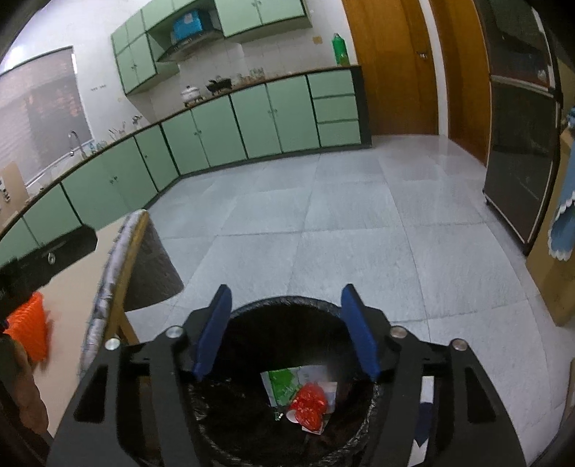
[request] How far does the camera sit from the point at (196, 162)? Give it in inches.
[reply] 86.9 inches
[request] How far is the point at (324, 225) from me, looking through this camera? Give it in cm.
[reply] 106.3 centimeters
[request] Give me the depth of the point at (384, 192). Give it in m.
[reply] 1.179 meters
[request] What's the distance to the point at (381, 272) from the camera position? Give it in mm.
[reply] 763 millimeters
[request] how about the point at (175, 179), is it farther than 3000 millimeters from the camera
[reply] no
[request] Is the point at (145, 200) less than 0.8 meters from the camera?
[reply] no
